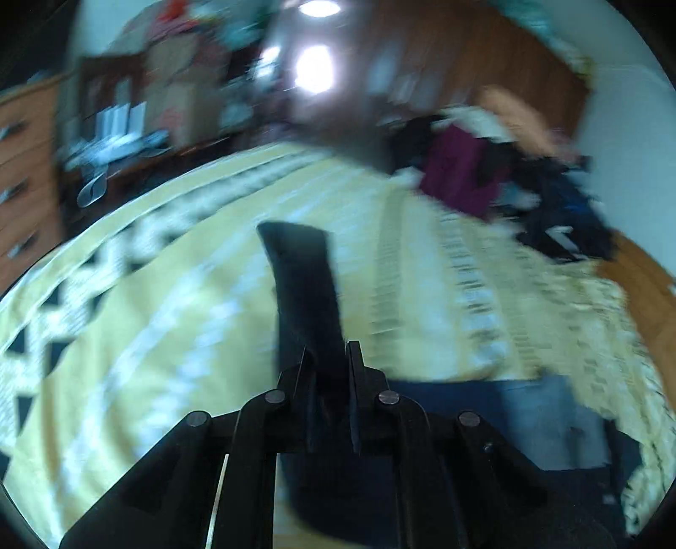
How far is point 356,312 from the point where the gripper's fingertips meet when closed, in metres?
0.218

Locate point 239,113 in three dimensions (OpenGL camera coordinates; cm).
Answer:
(-65.8, 110.2, -140.3)

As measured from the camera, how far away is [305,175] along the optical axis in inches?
29.25

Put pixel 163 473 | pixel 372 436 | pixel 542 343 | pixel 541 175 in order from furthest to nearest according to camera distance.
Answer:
pixel 541 175, pixel 542 343, pixel 372 436, pixel 163 473

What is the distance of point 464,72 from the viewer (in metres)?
1.256

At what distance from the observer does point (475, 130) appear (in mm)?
1106

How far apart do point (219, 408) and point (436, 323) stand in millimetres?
323

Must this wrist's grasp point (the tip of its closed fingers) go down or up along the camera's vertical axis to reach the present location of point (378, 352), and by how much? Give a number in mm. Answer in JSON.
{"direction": "down", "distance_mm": 52}

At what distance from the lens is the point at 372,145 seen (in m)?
1.432

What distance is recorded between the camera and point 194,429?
5.6 centimetres

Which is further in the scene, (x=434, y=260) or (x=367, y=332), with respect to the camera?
(x=434, y=260)

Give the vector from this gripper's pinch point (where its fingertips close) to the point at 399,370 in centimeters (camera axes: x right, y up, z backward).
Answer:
(7.2, -7.2, -15.8)

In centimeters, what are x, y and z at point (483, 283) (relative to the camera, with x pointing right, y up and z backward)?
(34.7, -1.0, -56.2)

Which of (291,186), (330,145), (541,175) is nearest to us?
(291,186)

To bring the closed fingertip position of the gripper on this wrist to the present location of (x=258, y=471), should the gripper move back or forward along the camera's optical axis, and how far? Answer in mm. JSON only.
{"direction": "back", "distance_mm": 85}

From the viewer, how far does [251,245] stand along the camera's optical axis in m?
0.381

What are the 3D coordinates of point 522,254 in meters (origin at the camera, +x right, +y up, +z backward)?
(0.862, 0.119, -1.008)

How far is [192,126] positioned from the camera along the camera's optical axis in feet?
3.331

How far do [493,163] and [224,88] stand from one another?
1.617 meters

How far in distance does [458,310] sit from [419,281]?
90 mm

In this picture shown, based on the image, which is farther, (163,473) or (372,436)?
(372,436)

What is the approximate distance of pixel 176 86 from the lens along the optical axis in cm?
80.3

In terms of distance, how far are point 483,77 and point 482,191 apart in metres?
0.985

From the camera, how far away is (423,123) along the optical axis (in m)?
1.317

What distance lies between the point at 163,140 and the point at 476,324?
1357mm

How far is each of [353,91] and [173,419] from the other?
1.979 metres

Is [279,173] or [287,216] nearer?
[287,216]
